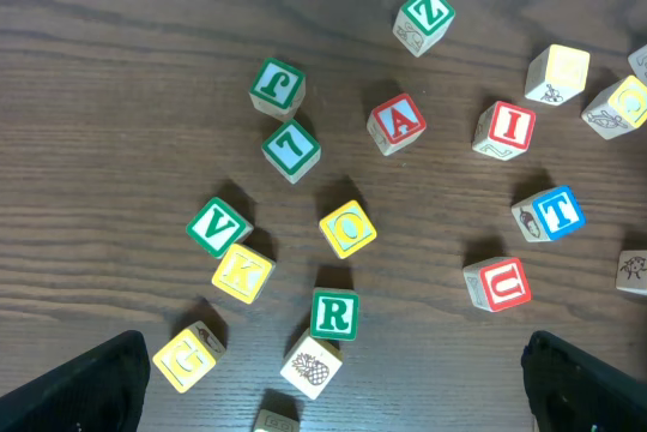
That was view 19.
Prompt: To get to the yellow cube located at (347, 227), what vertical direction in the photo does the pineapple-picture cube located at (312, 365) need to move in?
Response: Up.

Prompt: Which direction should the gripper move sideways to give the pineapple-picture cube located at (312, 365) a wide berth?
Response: Right.

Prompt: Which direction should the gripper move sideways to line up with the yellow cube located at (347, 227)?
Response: Right.

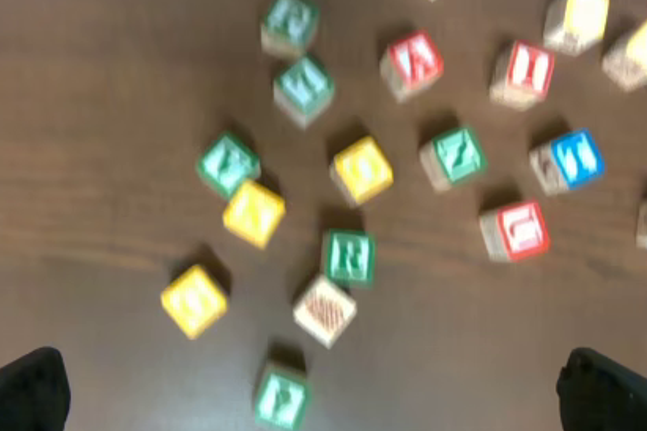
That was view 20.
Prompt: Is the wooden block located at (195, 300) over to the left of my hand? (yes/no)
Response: Yes.

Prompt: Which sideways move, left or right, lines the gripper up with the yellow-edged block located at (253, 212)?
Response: Left.

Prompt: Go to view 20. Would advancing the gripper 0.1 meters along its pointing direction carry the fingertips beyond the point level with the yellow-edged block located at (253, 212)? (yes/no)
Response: No.

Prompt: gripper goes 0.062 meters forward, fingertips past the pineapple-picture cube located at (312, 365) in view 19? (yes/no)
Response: No.

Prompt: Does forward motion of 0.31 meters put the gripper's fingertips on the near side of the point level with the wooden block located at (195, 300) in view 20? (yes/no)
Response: No.

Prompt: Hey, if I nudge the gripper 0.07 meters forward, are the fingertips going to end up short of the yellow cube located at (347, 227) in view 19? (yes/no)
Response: Yes.

